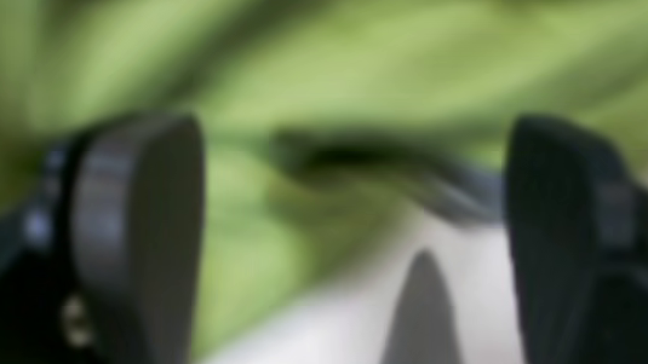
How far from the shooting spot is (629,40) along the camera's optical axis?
0.494 feet

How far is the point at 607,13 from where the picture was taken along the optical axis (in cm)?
15.3

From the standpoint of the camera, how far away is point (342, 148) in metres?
0.157

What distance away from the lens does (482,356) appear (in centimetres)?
14.5

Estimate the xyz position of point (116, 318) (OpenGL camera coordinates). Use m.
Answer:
(-0.026, -0.017, -0.085)

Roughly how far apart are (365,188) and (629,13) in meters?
0.073

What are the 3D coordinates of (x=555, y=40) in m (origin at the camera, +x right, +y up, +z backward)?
(0.054, 0.033, -0.153)

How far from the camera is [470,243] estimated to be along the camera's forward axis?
150mm

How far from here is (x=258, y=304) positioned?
0.509 feet

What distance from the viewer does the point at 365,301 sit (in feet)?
0.498

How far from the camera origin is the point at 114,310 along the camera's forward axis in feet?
0.276

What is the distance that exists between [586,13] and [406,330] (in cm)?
8.5

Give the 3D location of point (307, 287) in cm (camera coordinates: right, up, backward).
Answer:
(-0.4, -2.5, -15.4)

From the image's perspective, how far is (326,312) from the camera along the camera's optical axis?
0.500 ft
